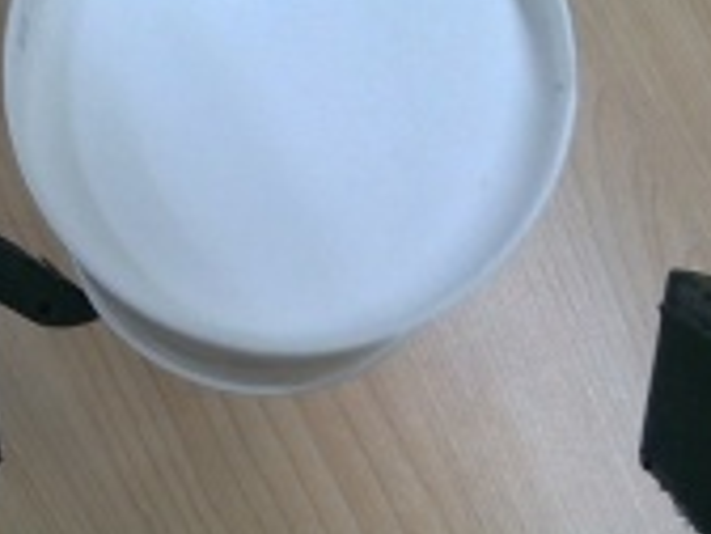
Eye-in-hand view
How far away from the viewer does the spot at pixel (x=323, y=519) sit? [mm] Tell me briefly.
I'd say 265mm.
What depth does the camera see the spot at pixel (x=82, y=459) at? [mm] Tell me briefly.
It's about 259mm away.
Tell me if the spot at pixel (x=653, y=519) is nearer to the camera than 400mm. Reply YES or NO.
YES.
depth from camera for the spot at pixel (x=526, y=281)
[mm] Tell me briefly.
I'd say 276mm.
How far does the camera sit from the spot at pixel (x=514, y=531)? [mm] Tell me briefly.
Around 271mm.
Please report the distance between the lens and the spot at pixel (x=74, y=468). [mm] Tell me briefly.
I'd estimate 258mm.
Please report the distance between the lens and the spot at pixel (x=277, y=468). [mm] Tell me briefly.
It's about 265mm away.
Please estimate how far the spot at pixel (x=653, y=519) lies from the spot at pixel (x=323, y=519). [mm] Tell me briefly.
Approximately 95mm.
